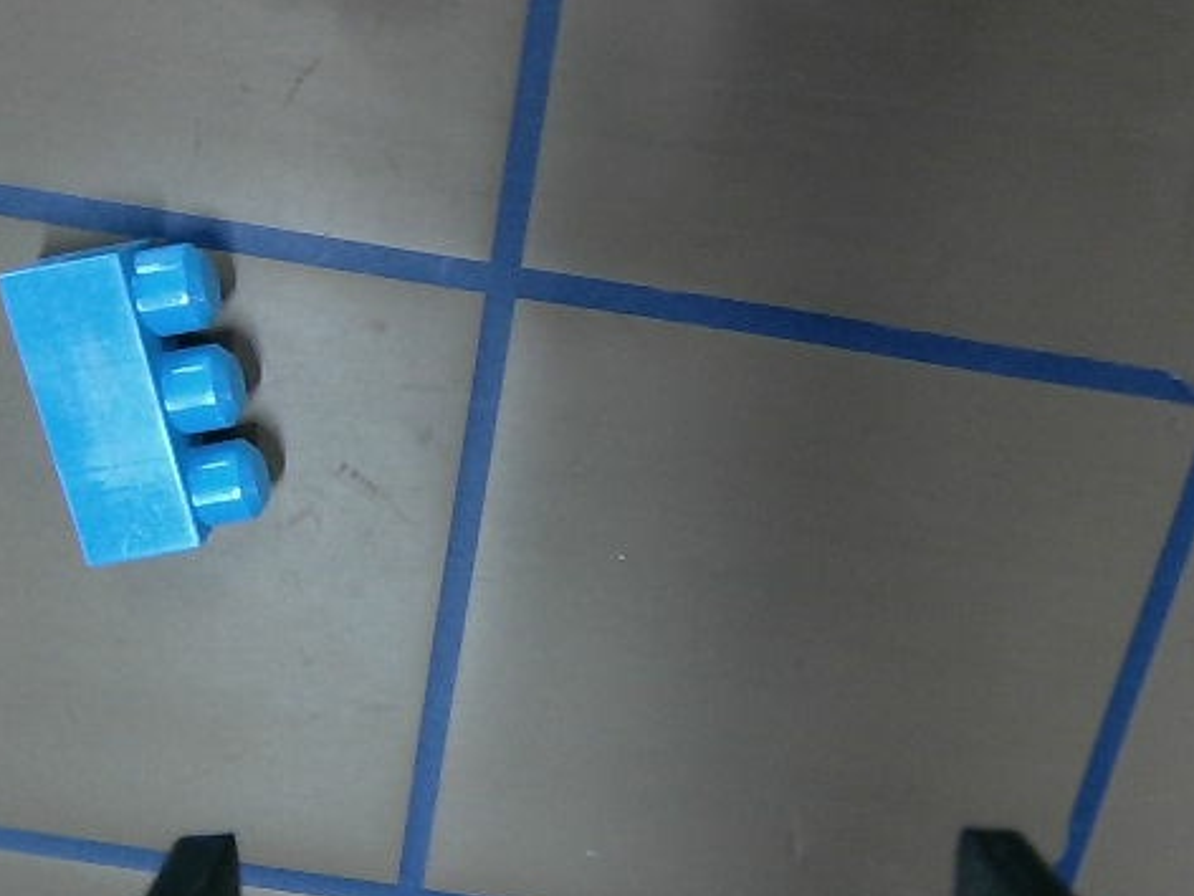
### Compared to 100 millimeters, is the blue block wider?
no

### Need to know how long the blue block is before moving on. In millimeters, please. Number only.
96

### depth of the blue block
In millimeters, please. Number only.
355

